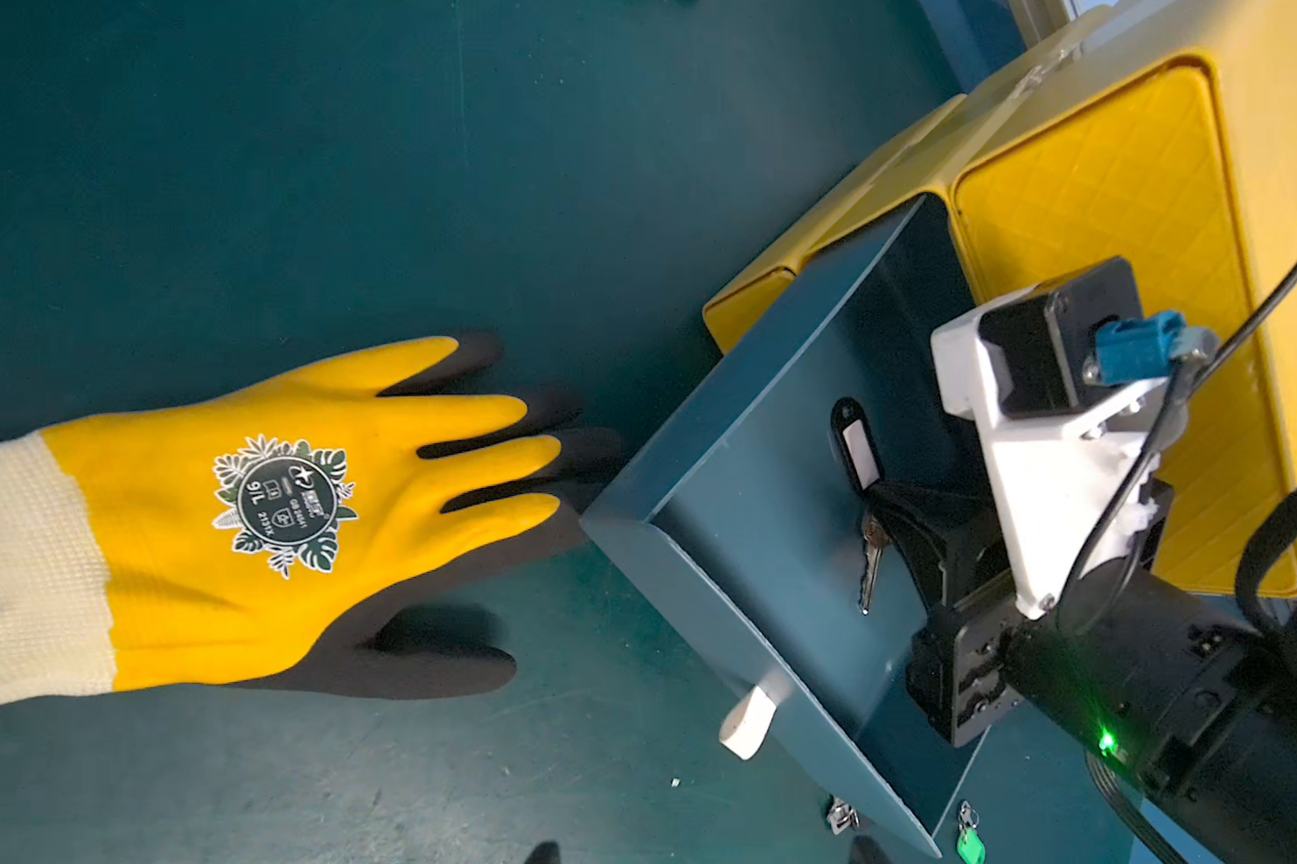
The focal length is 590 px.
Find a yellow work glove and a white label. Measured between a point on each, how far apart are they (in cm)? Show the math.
Yellow work glove: at (288, 511), depth ≈ 19.2 cm
White label: at (857, 447), depth ≈ 26.2 cm
Difference in the image plane ≈ 20.6 cm
Depth difference = 26.2 - 19.2 = 7.0 cm
Straight-line distance = sqrt(difference in the image plane^2 + depth difference^2) = sqrt(20.6^2 + 7.0^2) = 21.8 cm
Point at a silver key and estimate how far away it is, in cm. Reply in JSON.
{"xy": [871, 564], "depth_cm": 27.4}
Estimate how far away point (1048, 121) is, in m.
0.182
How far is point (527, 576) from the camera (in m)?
0.267
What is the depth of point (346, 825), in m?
0.225
